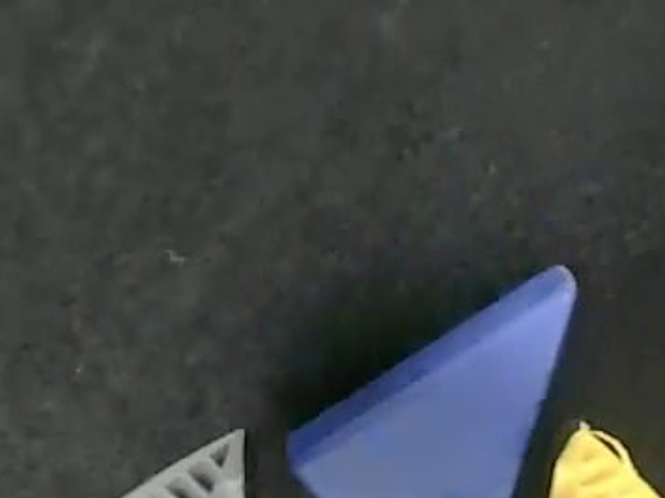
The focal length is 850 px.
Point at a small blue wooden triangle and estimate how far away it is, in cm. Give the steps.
Location: (441, 452)
Edges: (343, 400), (521, 458)
Size in the image = √((521 − 343)² + (458 − 400)²) = 187 px
Real size ≈ 2.7 cm
Distance = focal length × real size ÷ size in the image = 850 × 2.7 ÷ 187 = 12.3 cm
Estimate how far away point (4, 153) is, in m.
0.10
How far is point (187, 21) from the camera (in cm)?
9.8
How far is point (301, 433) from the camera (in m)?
0.12
